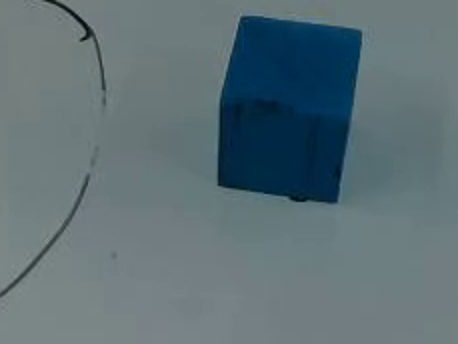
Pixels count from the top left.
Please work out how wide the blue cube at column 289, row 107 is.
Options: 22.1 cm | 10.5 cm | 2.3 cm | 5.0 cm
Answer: 5.0 cm
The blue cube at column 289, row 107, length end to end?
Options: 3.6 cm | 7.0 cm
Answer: 7.0 cm
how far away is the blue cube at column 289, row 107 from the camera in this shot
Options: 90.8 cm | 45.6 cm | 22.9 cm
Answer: 45.6 cm
